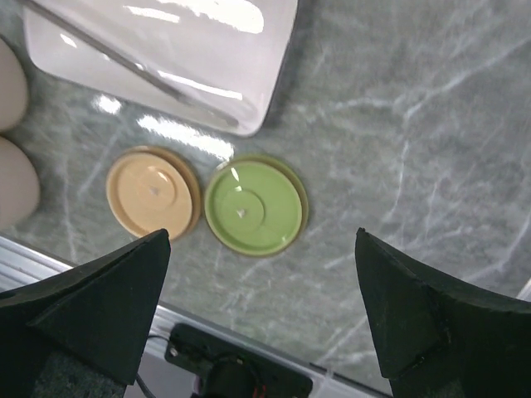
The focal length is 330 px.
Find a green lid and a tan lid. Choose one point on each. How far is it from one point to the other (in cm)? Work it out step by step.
Green lid: pixel (253, 207), depth ≈ 34.6 cm
Tan lid: pixel (148, 194), depth ≈ 36.6 cm
Difference across the image ≈ 12.1 cm
Depth difference = 36.6 - 34.6 = 2.0 cm
Total distance = sqrt(difference across the image^2 + depth difference^2) = sqrt(12.1^2 + 2.0^2) = 12.3 cm
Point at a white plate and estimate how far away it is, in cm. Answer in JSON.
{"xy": [218, 50], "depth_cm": 29.9}
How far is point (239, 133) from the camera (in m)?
0.30
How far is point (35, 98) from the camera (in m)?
0.37
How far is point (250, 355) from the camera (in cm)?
42.5
